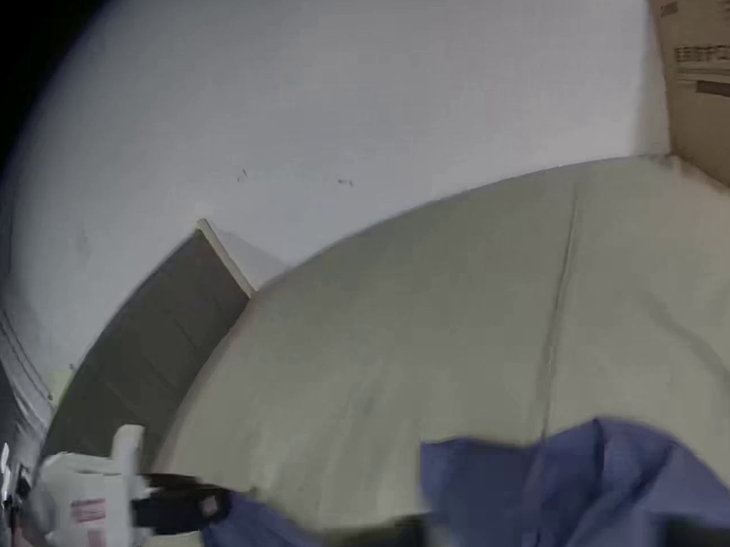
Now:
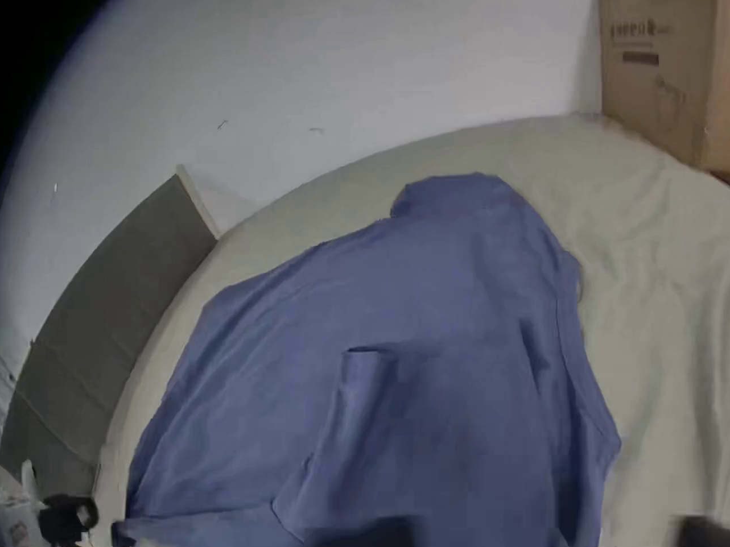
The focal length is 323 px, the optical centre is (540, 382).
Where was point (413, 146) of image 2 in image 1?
[456, 202]
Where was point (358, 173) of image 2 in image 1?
[392, 239]
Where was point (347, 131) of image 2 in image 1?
[379, 184]
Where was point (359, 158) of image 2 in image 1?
[395, 215]
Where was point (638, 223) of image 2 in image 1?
out of view
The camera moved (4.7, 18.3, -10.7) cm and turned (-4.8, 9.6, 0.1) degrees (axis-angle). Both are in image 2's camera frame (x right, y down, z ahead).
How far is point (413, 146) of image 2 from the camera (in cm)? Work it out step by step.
Match in image 1: (456, 202)
Lens distortion: too large to triangulate
Depth ≈ 73.4 cm
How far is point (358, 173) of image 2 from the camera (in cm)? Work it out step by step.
Match in image 1: (392, 239)
Lens distortion: too large to triangulate
Depth ≈ 65.9 cm
